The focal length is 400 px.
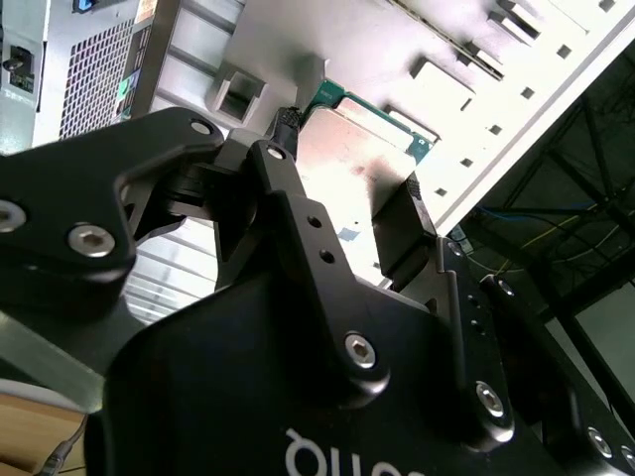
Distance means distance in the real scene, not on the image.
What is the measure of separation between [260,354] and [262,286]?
1.7cm

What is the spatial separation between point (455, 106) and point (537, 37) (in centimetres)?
7.6

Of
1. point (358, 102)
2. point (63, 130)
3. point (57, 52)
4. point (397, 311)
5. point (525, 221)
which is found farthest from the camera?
point (525, 221)

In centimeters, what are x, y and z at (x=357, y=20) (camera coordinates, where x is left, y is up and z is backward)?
(-3.3, 17.1, -30.8)

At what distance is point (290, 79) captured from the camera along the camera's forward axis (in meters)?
0.337

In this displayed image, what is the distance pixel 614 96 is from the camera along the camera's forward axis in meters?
1.162

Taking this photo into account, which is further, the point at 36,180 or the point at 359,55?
the point at 359,55

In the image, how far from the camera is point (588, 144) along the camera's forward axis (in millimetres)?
1217

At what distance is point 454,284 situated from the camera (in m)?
0.104

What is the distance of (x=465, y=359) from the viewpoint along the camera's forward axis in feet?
0.265

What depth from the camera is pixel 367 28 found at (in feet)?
1.024

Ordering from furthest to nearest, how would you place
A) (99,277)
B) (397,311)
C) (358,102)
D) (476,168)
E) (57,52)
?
(476,168), (57,52), (358,102), (397,311), (99,277)

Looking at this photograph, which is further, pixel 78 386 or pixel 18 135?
pixel 18 135

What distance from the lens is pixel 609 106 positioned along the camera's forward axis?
3.864ft

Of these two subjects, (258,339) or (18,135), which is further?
(18,135)

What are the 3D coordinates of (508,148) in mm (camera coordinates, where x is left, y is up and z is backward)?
(-189, 87, -383)

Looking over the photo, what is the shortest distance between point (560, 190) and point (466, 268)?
144.7 centimetres

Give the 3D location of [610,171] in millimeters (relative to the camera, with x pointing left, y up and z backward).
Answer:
(-995, 221, -1309)

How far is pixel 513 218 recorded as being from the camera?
1.396 metres

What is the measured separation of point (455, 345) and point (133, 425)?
64 mm

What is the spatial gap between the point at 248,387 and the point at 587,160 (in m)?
1.508

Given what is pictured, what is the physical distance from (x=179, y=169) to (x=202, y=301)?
0.139 feet

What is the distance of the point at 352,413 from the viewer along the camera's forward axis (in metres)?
0.066
